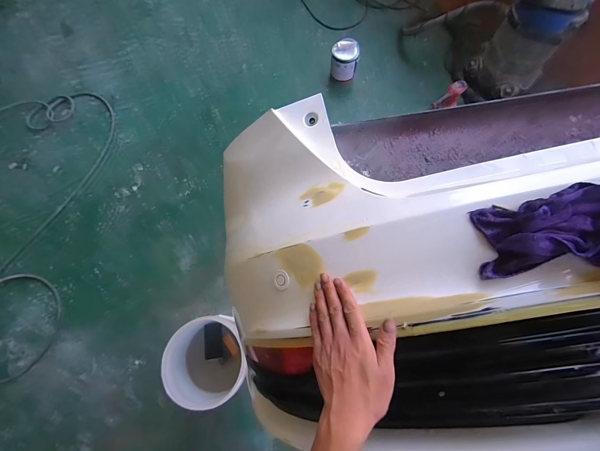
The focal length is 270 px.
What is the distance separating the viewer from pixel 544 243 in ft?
1.026

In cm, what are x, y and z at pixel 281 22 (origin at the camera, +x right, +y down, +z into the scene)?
(-12.7, -136.6, 185.1)

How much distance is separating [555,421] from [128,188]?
1.801 meters

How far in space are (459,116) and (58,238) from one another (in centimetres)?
186.5

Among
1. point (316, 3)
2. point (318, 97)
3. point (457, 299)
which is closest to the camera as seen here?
point (457, 299)

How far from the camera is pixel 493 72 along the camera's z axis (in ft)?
4.819

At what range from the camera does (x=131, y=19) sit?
196.0 cm

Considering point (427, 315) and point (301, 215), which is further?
point (301, 215)

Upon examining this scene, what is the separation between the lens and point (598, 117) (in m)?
0.580

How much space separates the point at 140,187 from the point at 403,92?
164.1 cm

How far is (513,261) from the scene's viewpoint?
1.081 ft

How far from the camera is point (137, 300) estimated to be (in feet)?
4.347

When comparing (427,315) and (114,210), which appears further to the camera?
(114,210)

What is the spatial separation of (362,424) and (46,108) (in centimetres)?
238.6

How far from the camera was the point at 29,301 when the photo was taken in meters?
1.334

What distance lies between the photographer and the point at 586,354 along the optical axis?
313 mm

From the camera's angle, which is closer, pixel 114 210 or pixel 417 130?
pixel 417 130

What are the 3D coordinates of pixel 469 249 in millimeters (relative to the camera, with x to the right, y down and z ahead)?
(222, 32, 360)

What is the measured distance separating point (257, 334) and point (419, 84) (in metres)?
1.770

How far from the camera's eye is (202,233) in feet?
4.753

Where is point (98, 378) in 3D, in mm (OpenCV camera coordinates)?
(-906, 686, 1230)

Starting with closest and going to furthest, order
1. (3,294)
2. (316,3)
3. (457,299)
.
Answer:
(457,299)
(3,294)
(316,3)

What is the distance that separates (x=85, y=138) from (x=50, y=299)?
0.957 meters
